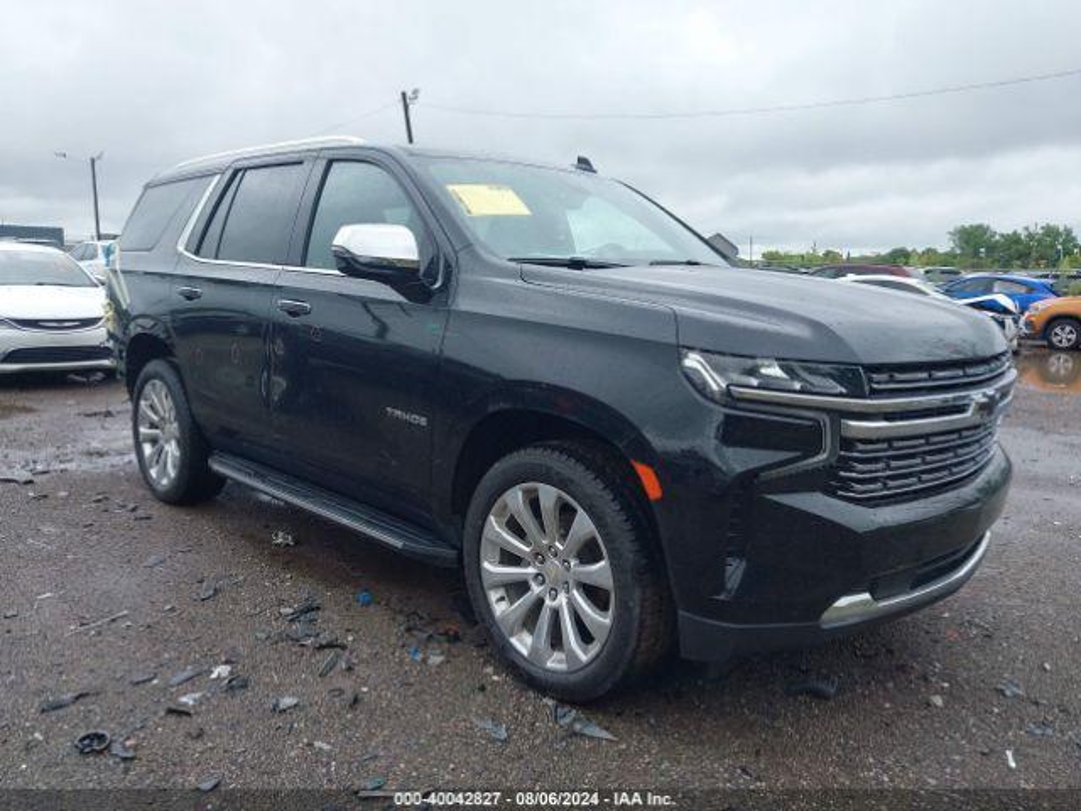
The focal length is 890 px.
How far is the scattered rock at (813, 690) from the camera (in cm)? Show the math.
Opposite edges: (787, 687), (838, 690)
True span ≈ 17.9 cm
Span in pixels = √((838 - 787)² + (690 - 687)²) = 51 px
Distance from the camera = focal length × true span / span in pixels = 890 × 17.9 / 51 = 312.4 cm
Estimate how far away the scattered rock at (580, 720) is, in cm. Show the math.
Opposite edges: (553, 718), (615, 736)
True span ≈ 20.9 cm
Span in pixels = √((615 - 553)² + (736 - 718)²) = 65 px
Distance from the camera = focal length × true span / span in pixels = 890 × 20.9 / 65 = 286.2 cm
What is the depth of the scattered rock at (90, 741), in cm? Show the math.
Opposite edges: (73, 745), (112, 741)
True span ≈ 11.9 cm
Span in pixels = √((112 - 73)² + (745 - 741)²) = 39 px
Distance from the camera = focal length × true span / span in pixels = 890 × 11.9 / 39 = 271.6 cm
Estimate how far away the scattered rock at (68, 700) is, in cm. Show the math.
Opposite edges: (38, 708), (91, 694)
True span ≈ 18.4 cm
Span in pixels = √((91 - 38)² + (708 - 694)²) = 55 px
Distance from the camera = focal length × true span / span in pixels = 890 × 18.4 / 55 = 297.7 cm
